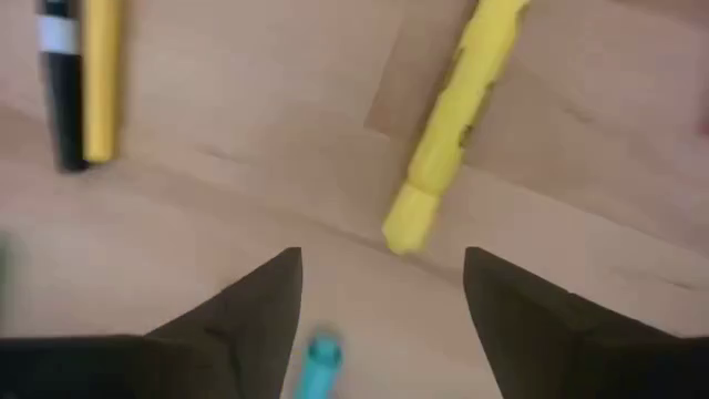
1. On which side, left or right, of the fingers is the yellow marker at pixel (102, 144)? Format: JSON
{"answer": "left"}
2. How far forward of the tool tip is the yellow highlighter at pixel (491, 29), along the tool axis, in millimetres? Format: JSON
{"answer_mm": 42}
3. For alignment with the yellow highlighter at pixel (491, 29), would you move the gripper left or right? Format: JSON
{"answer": "right"}
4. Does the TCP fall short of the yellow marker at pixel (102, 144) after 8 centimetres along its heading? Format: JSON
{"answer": false}
